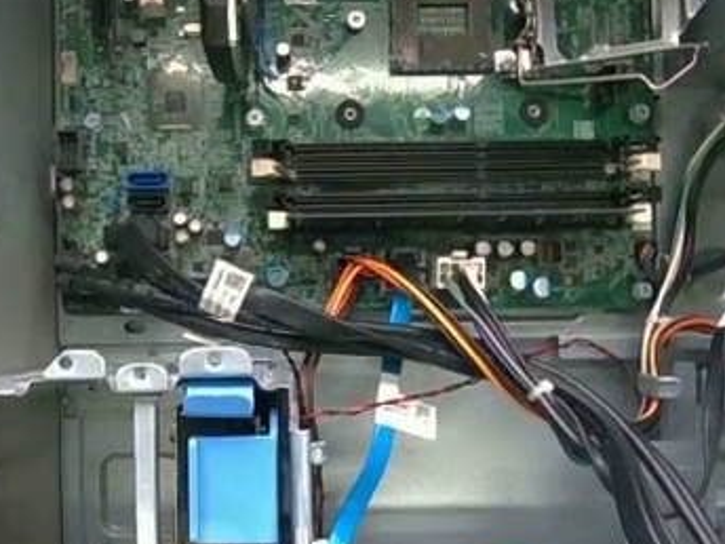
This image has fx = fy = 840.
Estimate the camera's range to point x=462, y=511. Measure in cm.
About 36.0 centimetres.
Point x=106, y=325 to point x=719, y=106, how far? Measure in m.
About 0.272 metres.
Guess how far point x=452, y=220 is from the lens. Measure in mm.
About 329 millimetres.
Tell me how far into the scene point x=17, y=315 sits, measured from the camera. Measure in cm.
About 27.2 centimetres.
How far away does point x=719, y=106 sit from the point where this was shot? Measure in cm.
About 36.8 centimetres.
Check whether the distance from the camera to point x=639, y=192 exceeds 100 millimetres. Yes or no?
Yes.
